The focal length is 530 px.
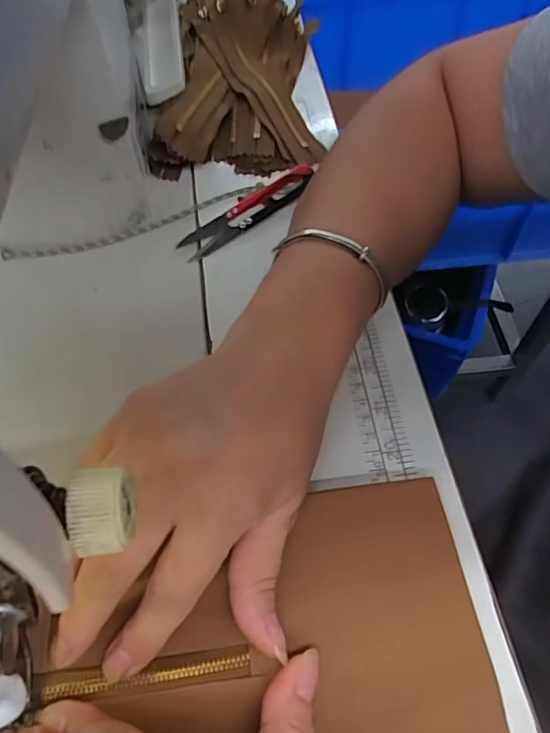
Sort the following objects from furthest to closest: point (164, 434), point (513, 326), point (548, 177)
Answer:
1. point (513, 326)
2. point (548, 177)
3. point (164, 434)

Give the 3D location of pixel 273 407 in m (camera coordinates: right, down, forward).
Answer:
(-0.001, 0.016, 0.212)

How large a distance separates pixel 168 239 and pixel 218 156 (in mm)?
85

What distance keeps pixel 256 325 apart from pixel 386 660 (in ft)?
0.492

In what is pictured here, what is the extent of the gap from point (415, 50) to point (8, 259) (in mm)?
654

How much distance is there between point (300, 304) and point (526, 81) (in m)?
0.163

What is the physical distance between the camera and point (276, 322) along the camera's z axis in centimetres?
24.0

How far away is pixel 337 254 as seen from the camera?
262mm

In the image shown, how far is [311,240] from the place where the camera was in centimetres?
26.8

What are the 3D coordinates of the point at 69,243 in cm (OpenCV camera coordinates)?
(-13.1, -7.8, 34.1)

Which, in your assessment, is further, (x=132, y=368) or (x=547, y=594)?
(x=547, y=594)

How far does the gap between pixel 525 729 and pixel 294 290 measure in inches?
8.01

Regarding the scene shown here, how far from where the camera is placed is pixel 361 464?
0.264m

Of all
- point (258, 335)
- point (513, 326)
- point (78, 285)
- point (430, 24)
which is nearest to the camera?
point (258, 335)

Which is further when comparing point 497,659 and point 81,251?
point 81,251

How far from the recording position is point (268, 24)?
1.498ft

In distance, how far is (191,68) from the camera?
0.437 meters

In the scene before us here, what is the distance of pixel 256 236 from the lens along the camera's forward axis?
0.351 metres

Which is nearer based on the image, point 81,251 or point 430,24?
point 81,251

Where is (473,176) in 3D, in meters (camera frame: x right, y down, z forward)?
(0.115, -0.110, 0.322)

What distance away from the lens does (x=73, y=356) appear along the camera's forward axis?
0.306 m

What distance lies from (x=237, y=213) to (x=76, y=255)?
107 mm

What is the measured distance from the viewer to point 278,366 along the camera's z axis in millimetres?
225
